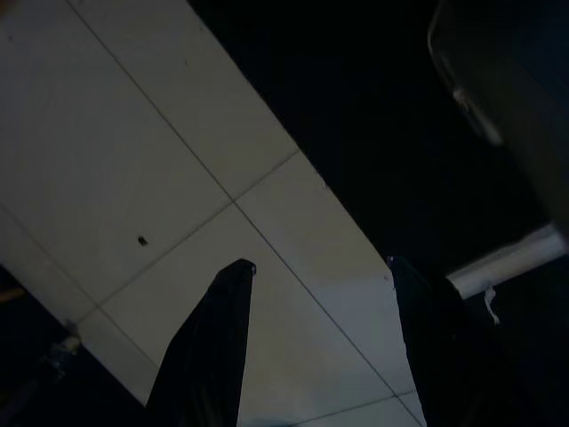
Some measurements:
> Which sits closer to the camera, the spot at (167, 253) or the spot at (330, 189), in this frame?
The spot at (330, 189).
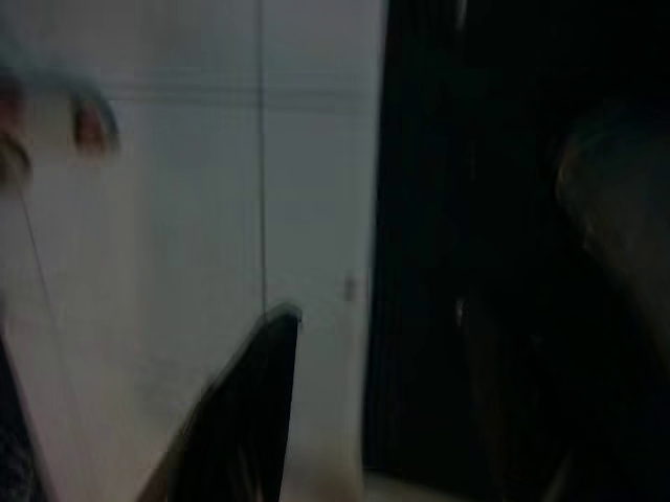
> Which sits closer to the camera, the spot at (283, 419) or the spot at (338, 106), in this frame?
The spot at (283, 419).
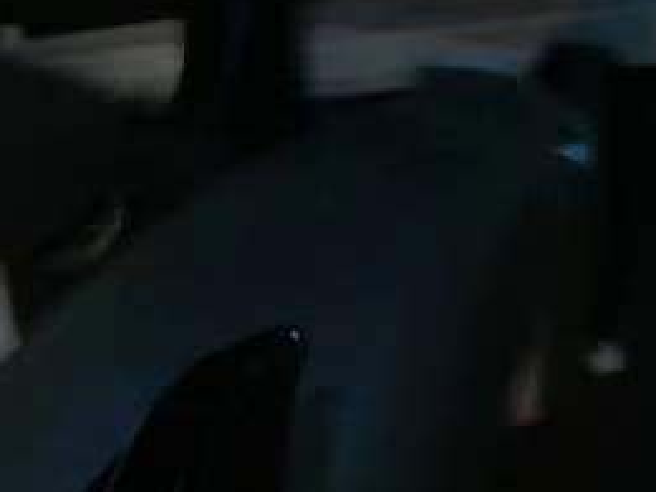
> Which sits closer to the camera, the spot at (225, 468) or the spot at (503, 39), in this frame?
The spot at (225, 468).
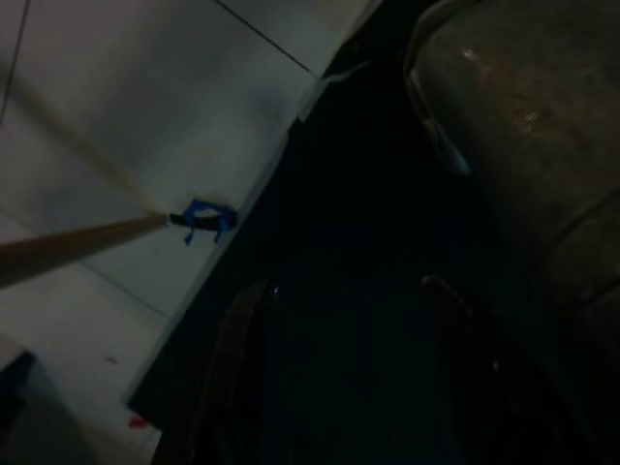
> Which sits closer to the camera, the spot at (179, 165) or the spot at (475, 328), in this frame?
The spot at (475, 328).
